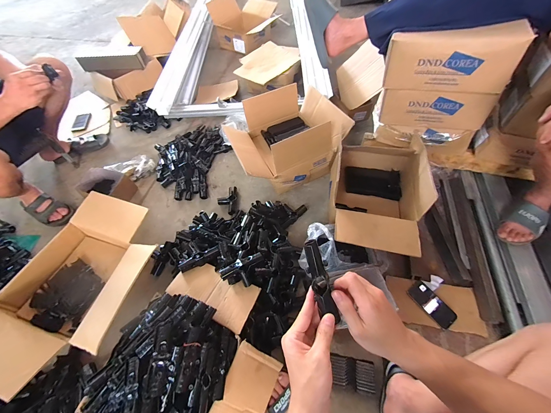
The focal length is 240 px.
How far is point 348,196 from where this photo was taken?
1004 mm

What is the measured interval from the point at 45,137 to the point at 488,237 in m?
1.897

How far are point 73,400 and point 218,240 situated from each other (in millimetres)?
566

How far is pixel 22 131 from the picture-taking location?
1012 millimetres

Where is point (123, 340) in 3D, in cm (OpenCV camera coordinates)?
(-39.7, 34.9, 61.5)

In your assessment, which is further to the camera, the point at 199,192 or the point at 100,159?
the point at 100,159

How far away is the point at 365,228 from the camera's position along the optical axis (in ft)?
2.573

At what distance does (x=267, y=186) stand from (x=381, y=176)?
49.8 centimetres

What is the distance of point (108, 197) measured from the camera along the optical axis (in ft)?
2.957

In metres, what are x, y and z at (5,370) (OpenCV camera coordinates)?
(-0.647, 0.393, 0.564)

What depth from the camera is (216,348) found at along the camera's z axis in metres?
0.584

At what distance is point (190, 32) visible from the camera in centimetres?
164.9

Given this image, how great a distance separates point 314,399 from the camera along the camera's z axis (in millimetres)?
293

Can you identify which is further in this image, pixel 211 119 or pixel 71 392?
pixel 211 119

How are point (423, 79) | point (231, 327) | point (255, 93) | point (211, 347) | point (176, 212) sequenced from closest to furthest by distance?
1. point (211, 347)
2. point (231, 327)
3. point (423, 79)
4. point (176, 212)
5. point (255, 93)

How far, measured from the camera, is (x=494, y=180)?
36.86 inches

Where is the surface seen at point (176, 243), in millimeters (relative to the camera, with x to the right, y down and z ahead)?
(-379, 142, 898)

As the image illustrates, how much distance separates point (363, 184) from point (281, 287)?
56.8cm

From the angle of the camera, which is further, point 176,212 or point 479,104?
point 176,212

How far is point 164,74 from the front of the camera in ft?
4.429

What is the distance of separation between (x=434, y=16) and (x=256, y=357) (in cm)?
114.1

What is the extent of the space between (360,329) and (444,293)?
620 mm

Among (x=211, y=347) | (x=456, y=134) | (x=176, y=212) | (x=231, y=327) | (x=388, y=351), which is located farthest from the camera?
(x=176, y=212)
